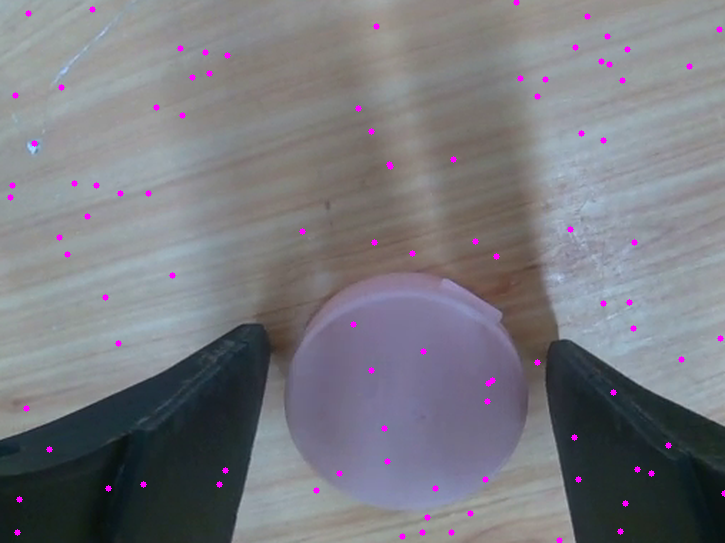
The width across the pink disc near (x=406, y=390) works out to 5.4 cm.
